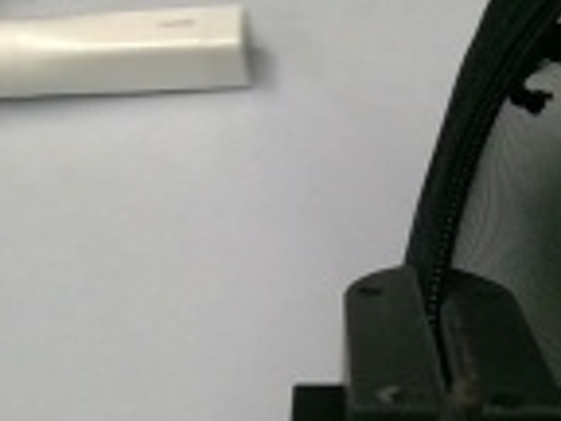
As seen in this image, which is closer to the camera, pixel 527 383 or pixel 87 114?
pixel 527 383

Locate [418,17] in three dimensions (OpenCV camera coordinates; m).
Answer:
(0.045, -0.062, 0.278)

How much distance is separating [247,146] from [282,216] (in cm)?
2.9

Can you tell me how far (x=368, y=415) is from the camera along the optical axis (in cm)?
7.6

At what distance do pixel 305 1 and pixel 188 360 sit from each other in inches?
5.28

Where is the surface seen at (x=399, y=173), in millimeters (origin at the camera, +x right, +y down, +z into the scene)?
(34, -10, 243)

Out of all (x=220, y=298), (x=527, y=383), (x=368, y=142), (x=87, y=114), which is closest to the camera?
(x=527, y=383)

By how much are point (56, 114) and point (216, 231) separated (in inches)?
2.90

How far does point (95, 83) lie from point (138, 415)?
0.361 ft

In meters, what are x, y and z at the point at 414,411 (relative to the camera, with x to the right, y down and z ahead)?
(0.012, 0.018, 0.076)

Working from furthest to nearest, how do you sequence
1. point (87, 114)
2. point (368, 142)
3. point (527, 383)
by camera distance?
point (87, 114), point (368, 142), point (527, 383)

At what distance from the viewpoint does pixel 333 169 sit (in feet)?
0.811

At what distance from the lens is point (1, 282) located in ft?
0.792

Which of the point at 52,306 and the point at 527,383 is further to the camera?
the point at 52,306

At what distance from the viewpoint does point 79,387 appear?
218 millimetres

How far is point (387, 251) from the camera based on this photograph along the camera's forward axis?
0.228 meters

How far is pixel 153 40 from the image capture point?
262mm

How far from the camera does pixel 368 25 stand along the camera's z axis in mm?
279

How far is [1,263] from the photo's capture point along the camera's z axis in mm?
245

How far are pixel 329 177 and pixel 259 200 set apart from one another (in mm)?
21

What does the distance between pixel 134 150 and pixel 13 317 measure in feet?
0.205

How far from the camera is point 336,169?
247mm

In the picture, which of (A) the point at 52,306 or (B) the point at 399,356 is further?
(A) the point at 52,306
